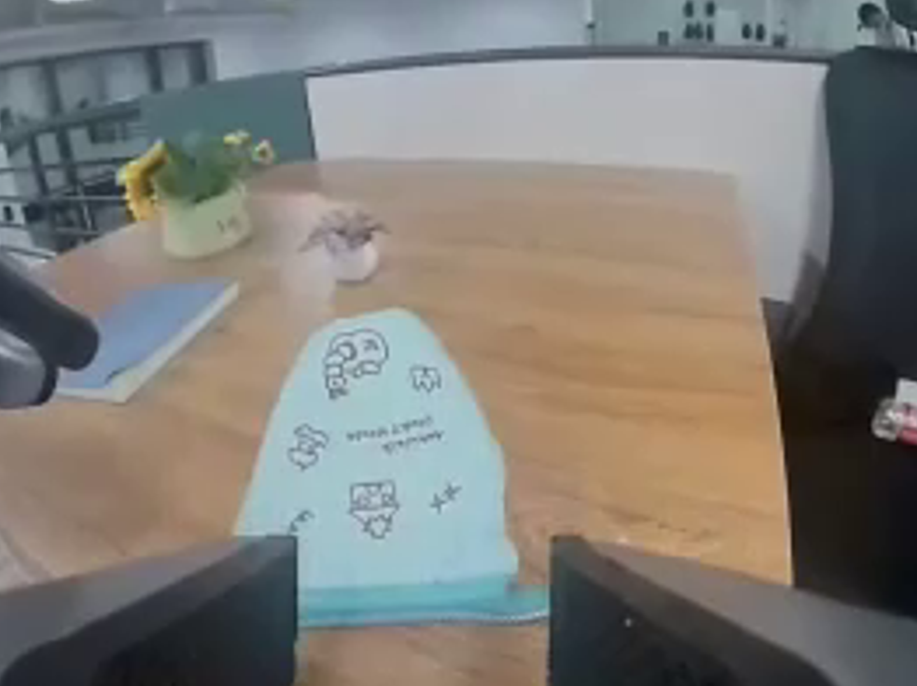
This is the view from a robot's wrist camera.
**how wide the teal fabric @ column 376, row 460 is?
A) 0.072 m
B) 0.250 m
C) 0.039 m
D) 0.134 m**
D

